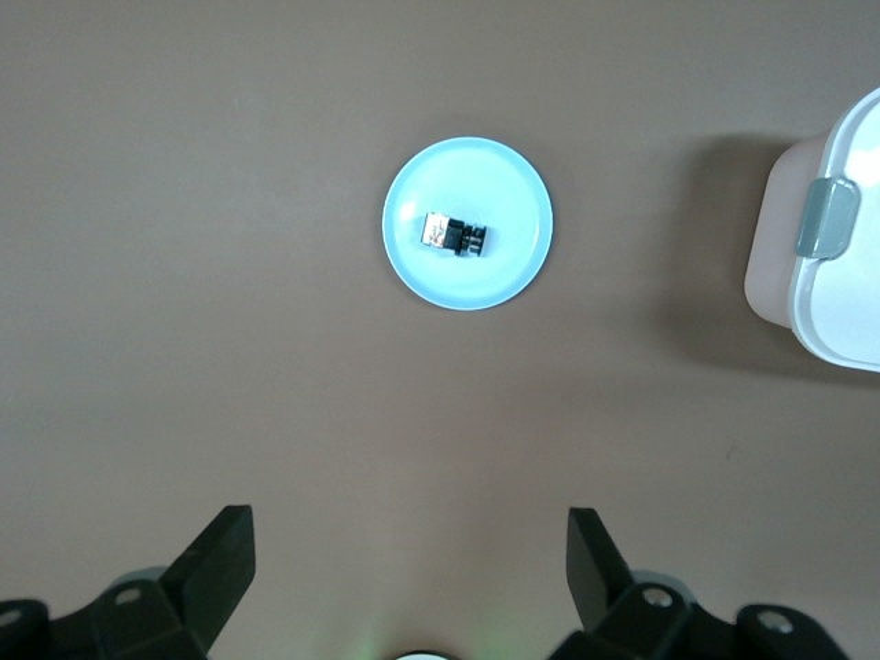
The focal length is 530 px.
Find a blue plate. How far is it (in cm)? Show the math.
Pixel: (475, 282)
Opposite edges: (467, 138), (467, 310)
Apparent size = 310 - 138 = 172 px
Real size ≈ 18.6 cm
Distance from the camera = focal length * real size / apparent size = 530 * 18.6 / 172 = 57.3 cm
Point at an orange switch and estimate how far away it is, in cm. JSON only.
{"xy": [451, 235], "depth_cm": 57.0}
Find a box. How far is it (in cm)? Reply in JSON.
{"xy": [839, 261], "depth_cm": 44.2}
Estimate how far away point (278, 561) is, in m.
0.679
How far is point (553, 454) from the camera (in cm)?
64.2
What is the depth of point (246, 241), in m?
0.611
